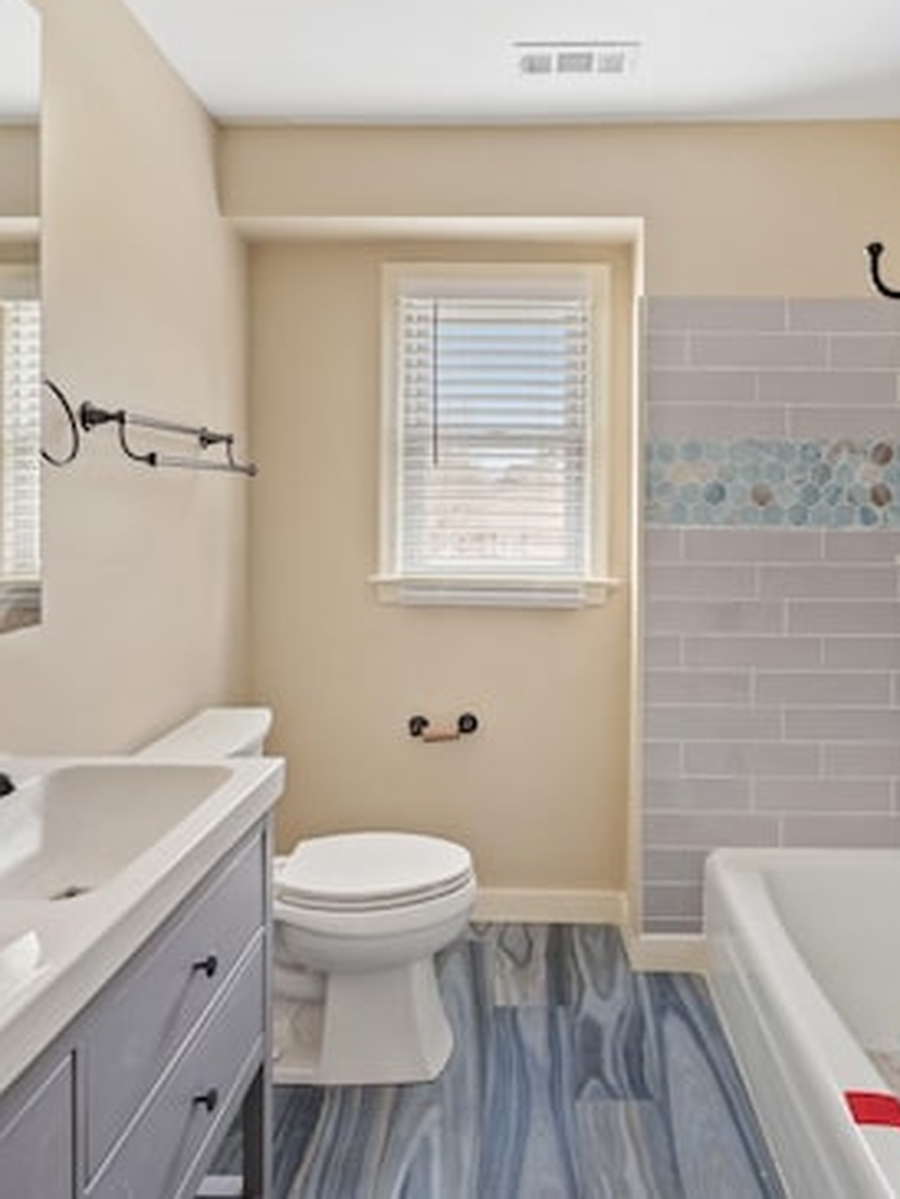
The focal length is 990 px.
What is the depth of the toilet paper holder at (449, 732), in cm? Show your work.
Edges: (406, 730), (480, 726)
Actual size ≈ 23.6 cm
Apparent size = sqrt((480 - 406)^2 + (730 - 726)^2) = 74 px
Distance from the camera = focal length * actual size / apparent size = 990 * 23.6 / 74 = 315.7 cm
